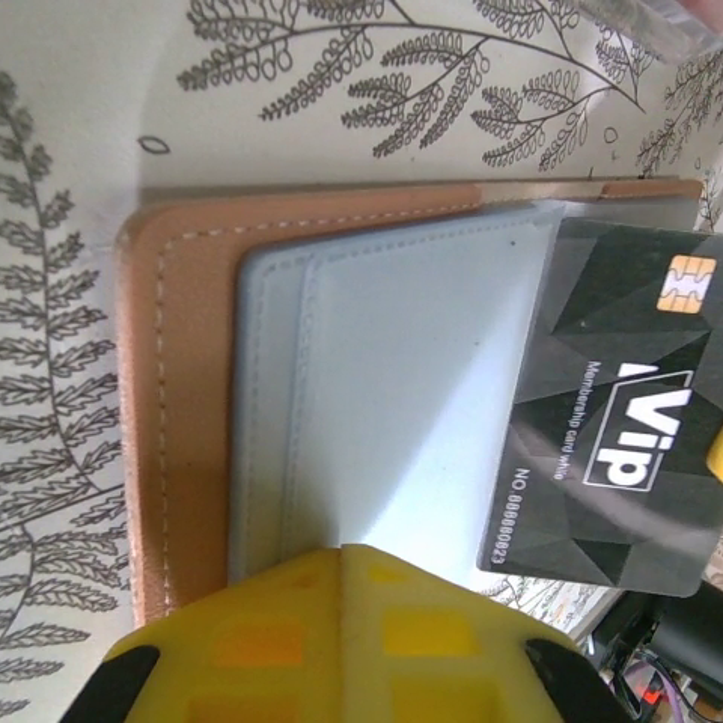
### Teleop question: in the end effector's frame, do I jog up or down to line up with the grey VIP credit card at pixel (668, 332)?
up

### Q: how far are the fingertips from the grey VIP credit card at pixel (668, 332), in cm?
about 7.5 cm

